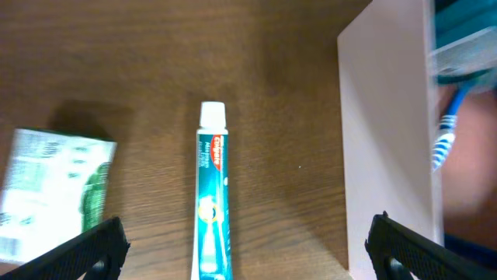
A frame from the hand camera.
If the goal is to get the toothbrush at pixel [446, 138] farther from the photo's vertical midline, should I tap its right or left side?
left

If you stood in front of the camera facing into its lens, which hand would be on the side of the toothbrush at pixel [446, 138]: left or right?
left

